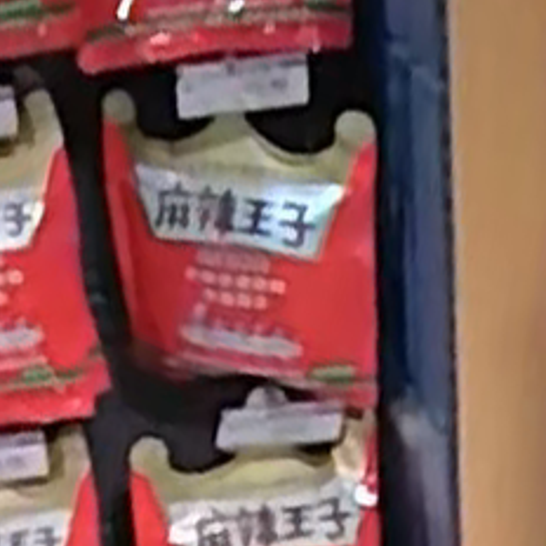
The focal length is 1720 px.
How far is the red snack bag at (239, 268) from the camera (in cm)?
145.9
